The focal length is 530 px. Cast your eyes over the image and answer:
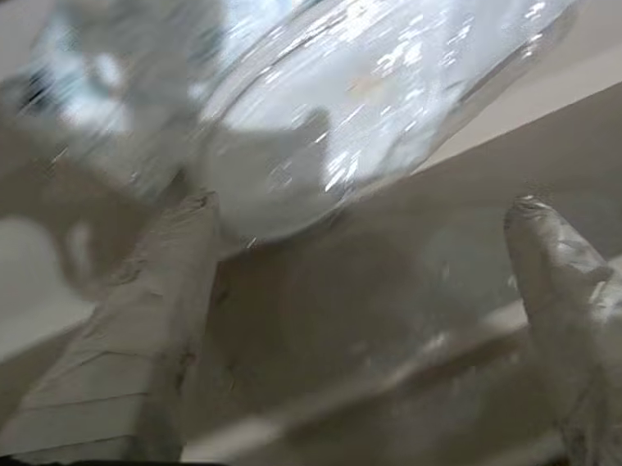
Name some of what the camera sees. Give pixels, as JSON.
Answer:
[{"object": "clear wrap", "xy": [351, 111]}]

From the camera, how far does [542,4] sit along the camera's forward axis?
27.9 centimetres

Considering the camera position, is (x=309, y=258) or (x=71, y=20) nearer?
(x=71, y=20)

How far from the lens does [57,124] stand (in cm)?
25.1

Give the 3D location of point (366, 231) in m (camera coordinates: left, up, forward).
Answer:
(-0.035, 0.001, 0.328)

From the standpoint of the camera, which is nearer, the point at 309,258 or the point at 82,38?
the point at 82,38

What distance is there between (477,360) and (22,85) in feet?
0.784

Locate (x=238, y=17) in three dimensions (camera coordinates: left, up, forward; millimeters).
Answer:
(33, 100, 247)

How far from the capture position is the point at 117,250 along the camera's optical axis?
34.1 cm

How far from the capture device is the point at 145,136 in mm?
268

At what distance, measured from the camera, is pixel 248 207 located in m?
0.289

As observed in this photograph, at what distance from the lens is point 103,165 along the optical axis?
0.271 m

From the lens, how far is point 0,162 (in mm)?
300

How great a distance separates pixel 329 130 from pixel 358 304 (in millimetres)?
92

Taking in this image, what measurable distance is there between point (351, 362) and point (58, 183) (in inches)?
7.85

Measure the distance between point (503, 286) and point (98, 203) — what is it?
0.236 m

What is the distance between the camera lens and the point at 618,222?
0.256 metres
